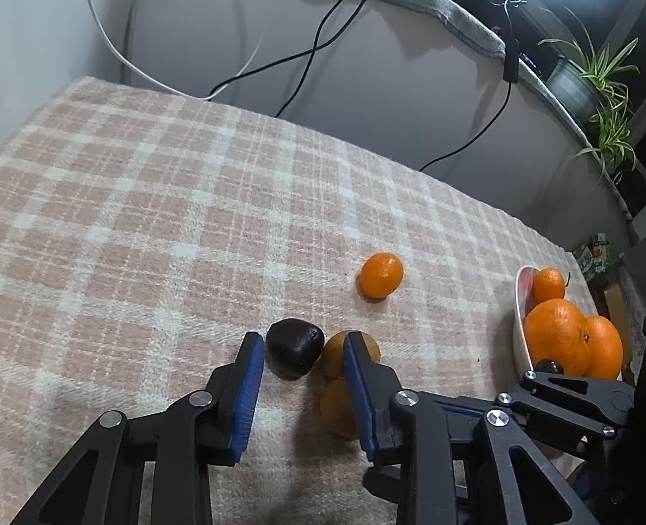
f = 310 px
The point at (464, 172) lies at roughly 0.504m from the camera.
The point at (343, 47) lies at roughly 0.319m from the camera.
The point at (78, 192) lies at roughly 0.127m from the camera.
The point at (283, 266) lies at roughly 0.164m from the camera.
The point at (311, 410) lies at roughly 0.125m from the camera.
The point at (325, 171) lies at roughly 0.229m from the camera.
